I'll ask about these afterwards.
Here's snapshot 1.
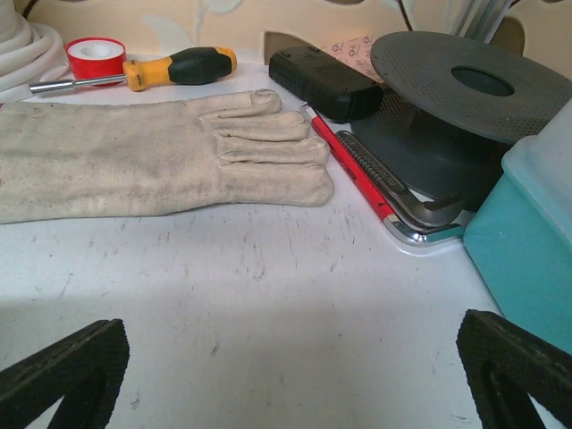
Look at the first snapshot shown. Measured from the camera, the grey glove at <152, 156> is 22.9 cm away.
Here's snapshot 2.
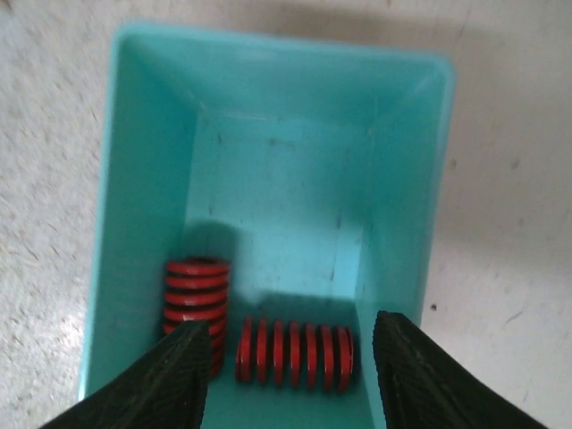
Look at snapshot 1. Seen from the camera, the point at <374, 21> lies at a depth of 41.1 cm.
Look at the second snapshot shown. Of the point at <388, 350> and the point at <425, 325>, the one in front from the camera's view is the point at <388, 350>.
